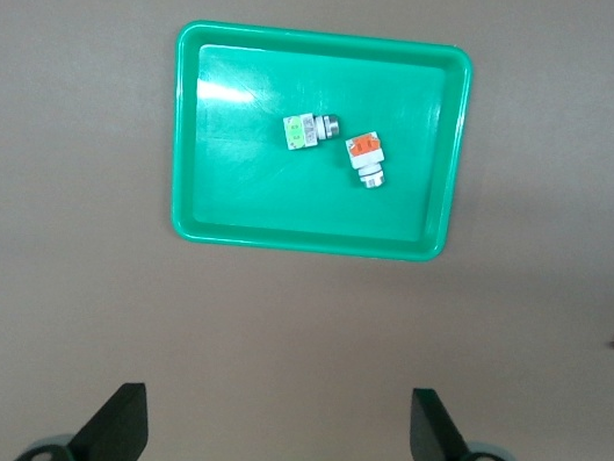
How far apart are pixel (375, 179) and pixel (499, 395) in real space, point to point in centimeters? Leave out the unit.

36.6

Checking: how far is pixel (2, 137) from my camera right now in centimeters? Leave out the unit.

54.5

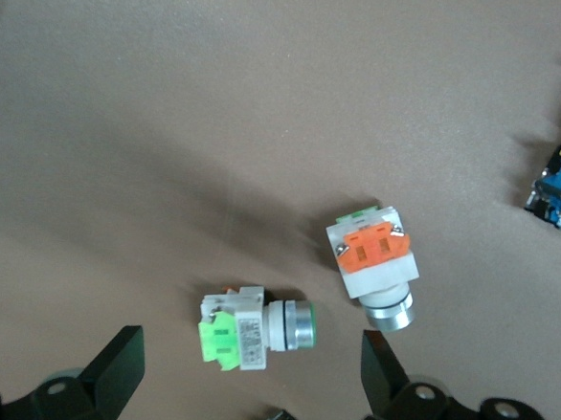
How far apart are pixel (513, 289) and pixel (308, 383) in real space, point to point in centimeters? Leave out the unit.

13.7

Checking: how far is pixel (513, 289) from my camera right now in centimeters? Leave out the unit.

21.7

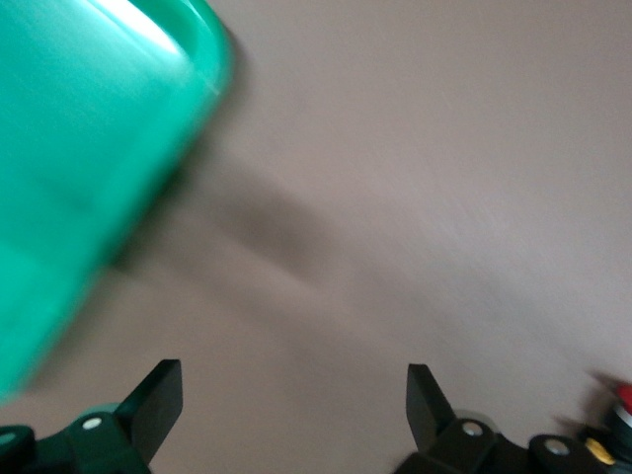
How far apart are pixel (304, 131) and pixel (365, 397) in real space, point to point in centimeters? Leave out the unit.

17.3

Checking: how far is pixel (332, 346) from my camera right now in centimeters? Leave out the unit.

24.0

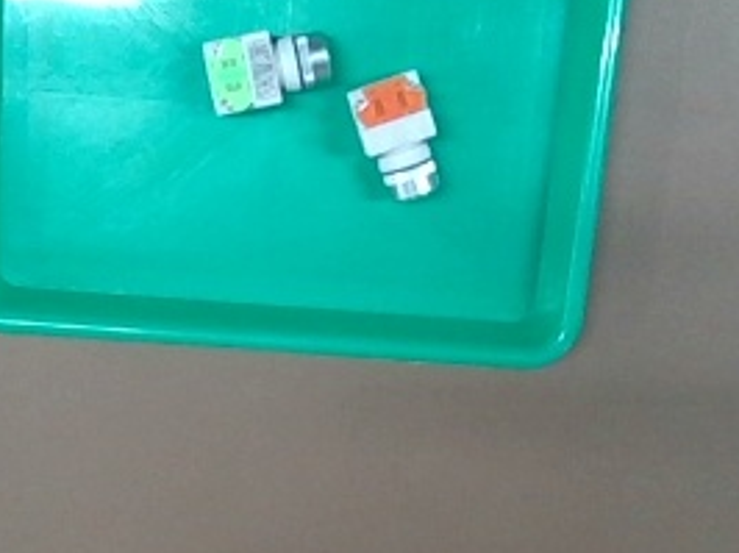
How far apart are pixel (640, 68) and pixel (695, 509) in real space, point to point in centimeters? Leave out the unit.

25.7

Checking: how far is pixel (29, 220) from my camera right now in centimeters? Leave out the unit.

57.2

